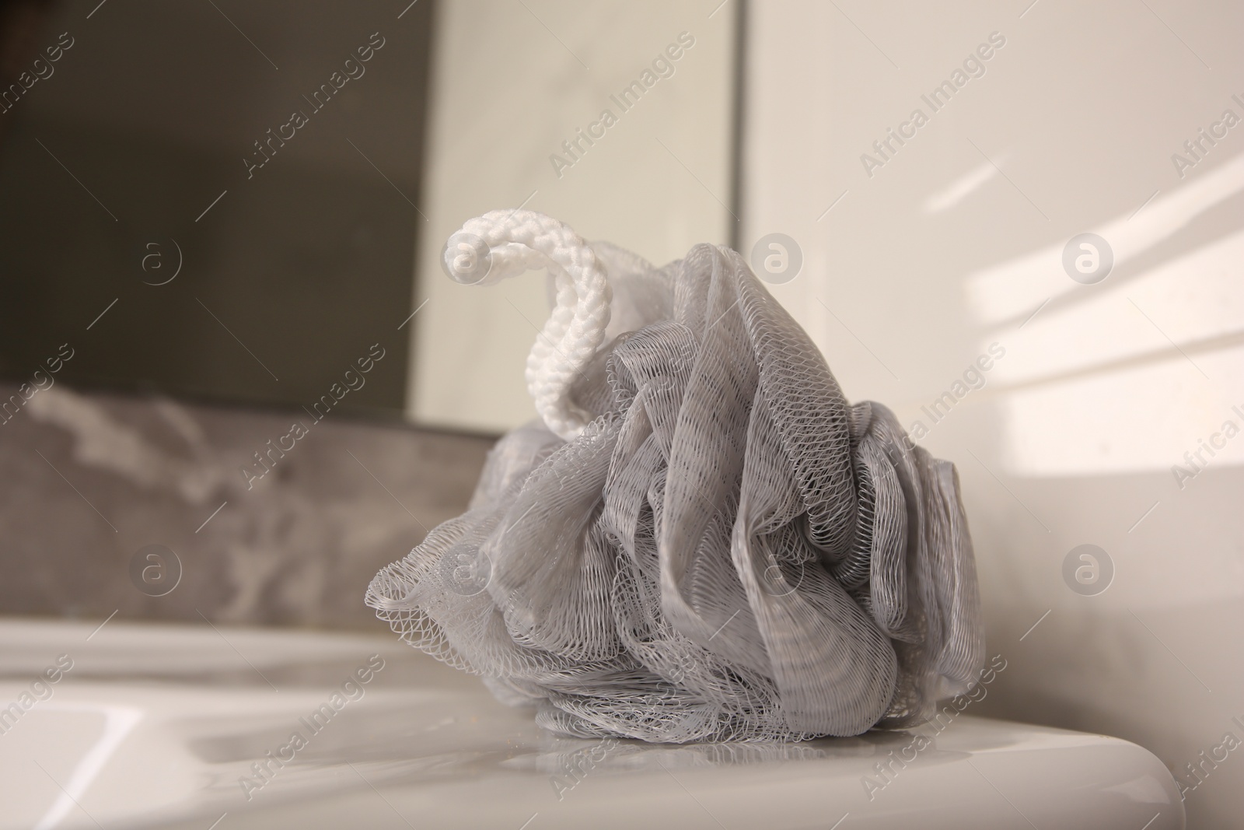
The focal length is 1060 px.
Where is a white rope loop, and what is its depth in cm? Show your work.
Position in the image: (571, 307)
Edges: (501, 211), (588, 419)
Apparent span = √((588 − 501)² + (419 − 211)²) = 225 px
Real span ≈ 4.6 cm
Depth = focal length × real span / apparent span = 1060 × 4.6 / 225 = 21.7 cm
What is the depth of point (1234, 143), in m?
0.225
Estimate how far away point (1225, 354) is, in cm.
22.2
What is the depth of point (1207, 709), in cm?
22.0
